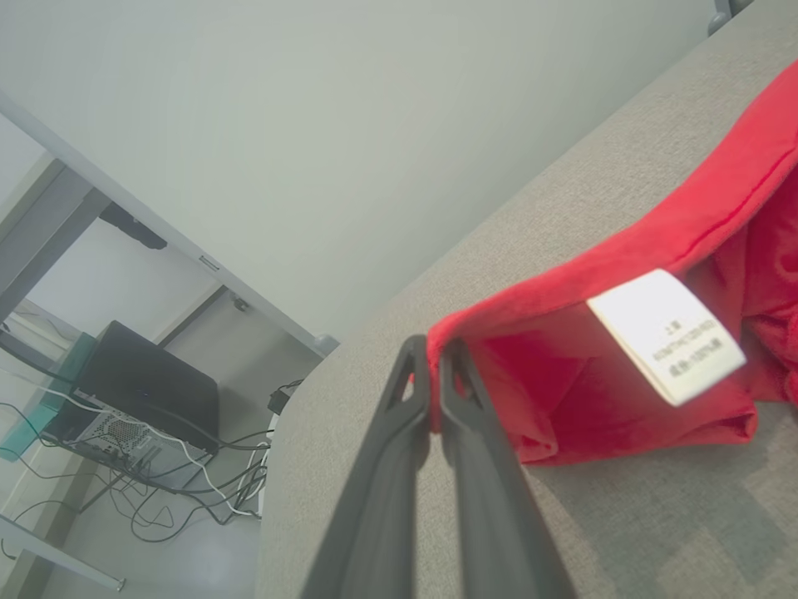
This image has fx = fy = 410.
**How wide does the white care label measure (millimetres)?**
29 mm

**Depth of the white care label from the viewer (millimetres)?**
92 mm

